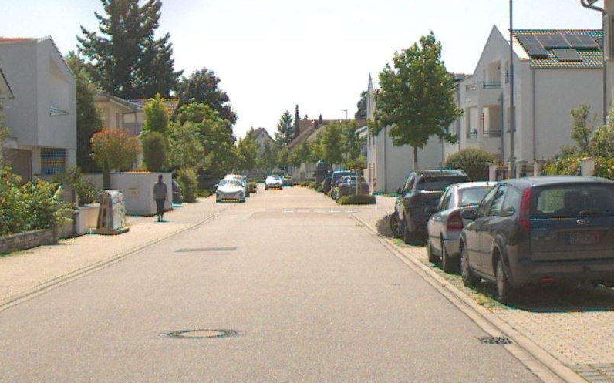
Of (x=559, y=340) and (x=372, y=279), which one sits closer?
(x=559, y=340)

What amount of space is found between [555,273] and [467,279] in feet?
11.7

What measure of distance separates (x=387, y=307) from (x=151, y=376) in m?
6.29

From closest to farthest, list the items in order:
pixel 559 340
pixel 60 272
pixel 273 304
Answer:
pixel 559 340 → pixel 273 304 → pixel 60 272

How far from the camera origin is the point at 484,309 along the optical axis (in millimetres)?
15386

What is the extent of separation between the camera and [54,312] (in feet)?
51.8

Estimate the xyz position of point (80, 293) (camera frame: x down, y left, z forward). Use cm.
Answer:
(145, 337, 1875)

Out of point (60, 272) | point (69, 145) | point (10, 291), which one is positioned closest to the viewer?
point (10, 291)

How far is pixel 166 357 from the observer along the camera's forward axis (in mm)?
11272

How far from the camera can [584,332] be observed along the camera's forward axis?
12.7 m

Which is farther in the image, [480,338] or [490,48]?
[490,48]

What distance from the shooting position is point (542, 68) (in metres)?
72.0

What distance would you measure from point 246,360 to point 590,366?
9.77ft

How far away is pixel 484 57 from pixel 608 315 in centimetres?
6621

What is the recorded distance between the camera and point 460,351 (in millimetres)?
11661

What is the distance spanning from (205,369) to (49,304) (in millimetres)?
7120

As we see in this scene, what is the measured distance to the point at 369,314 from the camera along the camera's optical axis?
1505cm

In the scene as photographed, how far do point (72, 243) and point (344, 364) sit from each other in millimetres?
22739

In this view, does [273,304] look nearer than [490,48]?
Yes

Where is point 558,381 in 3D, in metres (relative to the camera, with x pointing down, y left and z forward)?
(1.46, -2.04, 10.02)

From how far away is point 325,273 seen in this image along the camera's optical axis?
21979 millimetres

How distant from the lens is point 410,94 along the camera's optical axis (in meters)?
34.7

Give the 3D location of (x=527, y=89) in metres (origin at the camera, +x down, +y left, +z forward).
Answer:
(-5.61, -12.69, 71.36)
